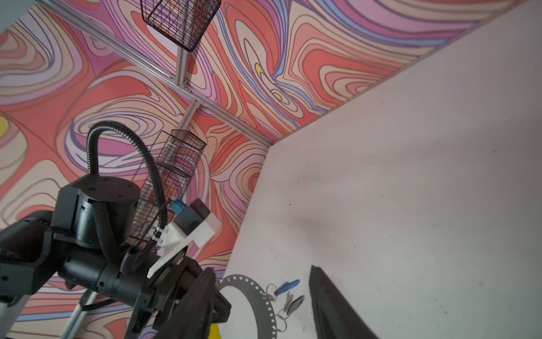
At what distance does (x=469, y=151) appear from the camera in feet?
0.785

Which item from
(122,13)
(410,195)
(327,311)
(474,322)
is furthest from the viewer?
(122,13)

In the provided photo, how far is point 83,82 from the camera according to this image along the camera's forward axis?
66.3cm

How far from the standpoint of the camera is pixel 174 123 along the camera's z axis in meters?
0.774

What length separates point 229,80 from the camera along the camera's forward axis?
2.243 feet

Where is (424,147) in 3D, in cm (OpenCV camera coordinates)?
(25.0, -3.1, 28.8)

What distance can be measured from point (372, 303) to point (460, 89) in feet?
1.041

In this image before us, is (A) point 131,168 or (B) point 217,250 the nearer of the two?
(A) point 131,168

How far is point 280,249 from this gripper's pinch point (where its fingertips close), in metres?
0.416

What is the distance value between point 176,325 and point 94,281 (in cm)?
22.9

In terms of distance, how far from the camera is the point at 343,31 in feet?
1.357

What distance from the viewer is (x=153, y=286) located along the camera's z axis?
8.17 inches

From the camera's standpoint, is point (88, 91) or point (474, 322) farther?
point (88, 91)

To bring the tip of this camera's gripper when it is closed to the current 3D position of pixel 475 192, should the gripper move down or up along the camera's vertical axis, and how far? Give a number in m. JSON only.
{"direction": "up", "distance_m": 0.025}

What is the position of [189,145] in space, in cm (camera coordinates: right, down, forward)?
(-28.1, -8.9, 76.0)

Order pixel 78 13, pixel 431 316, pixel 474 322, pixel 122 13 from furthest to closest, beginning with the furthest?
pixel 78 13, pixel 122 13, pixel 431 316, pixel 474 322

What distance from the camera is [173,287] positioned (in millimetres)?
212

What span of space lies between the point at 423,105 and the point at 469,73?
2.38 inches

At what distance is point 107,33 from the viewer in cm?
69.8

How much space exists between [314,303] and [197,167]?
2.484 ft

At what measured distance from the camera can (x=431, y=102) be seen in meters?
0.309

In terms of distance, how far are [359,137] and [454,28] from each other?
226 mm

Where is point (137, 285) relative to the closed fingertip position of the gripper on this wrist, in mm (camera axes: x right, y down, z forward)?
(-137, 72, 118)

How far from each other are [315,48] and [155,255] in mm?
519

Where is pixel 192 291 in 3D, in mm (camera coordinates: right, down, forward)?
(-27, 46, 76)

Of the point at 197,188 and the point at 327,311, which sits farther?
the point at 197,188

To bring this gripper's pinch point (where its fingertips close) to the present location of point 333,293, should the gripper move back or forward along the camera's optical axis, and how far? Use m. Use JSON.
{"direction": "back", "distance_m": 0.022}
